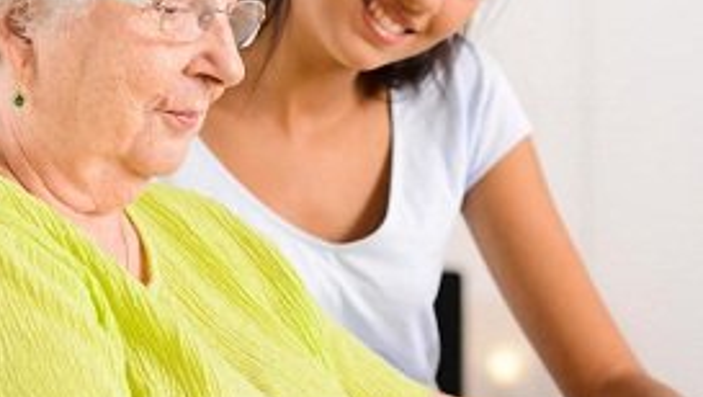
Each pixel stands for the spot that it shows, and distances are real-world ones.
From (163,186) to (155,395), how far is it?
1.25ft

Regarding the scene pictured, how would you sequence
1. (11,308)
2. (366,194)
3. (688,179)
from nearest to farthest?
(11,308), (366,194), (688,179)

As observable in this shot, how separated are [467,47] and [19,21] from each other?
101cm

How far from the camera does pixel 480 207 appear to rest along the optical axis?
2.33 m

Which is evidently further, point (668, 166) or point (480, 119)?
point (668, 166)

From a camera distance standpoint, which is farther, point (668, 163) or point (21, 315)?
point (668, 163)

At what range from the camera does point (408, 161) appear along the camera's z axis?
229 centimetres

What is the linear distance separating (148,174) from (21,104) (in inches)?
4.1

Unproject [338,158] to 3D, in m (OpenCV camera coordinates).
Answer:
(-0.01, -0.05, 2.27)

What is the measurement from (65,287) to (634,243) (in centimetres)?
266

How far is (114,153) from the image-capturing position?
1.44 metres

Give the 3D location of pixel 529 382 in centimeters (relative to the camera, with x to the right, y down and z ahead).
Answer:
(35, 36, 394)

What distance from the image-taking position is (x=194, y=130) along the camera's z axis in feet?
4.80

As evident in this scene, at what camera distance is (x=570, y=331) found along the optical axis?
2.21 metres

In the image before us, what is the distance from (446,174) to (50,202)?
3.00 ft

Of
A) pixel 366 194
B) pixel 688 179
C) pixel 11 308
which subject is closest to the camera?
pixel 11 308

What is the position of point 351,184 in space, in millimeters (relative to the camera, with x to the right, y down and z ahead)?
(0, -16, 2284)

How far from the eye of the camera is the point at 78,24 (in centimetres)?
140

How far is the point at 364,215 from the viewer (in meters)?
2.29

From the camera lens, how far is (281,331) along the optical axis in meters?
1.65

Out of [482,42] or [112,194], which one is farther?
[482,42]

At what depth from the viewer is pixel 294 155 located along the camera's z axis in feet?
7.33

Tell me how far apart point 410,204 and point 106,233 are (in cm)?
81
